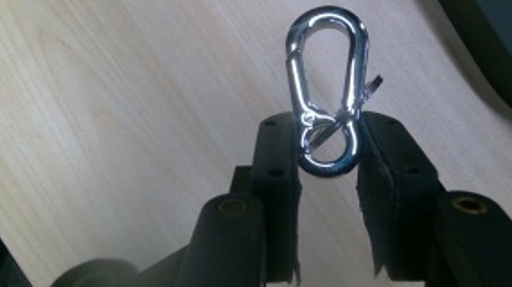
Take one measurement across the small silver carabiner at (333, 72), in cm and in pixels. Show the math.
Real span ~ 4.4 cm
Edges: (325, 6), (346, 171)
Span in pixels = sqrt((346 - 325)**2 + (171 - 6)**2) = 166 px
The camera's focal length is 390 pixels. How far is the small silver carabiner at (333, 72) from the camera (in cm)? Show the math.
Depth = focal length * real span / span in pixels = 390 * 4.4 / 166 = 10.3 cm
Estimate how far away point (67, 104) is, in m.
0.173
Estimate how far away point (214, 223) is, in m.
0.067
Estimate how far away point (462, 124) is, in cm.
16.4
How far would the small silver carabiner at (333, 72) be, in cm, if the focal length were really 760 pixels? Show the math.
Depth = focal length * real span / span in pixels = 760 * 4.4 / 166 = 20.1 cm
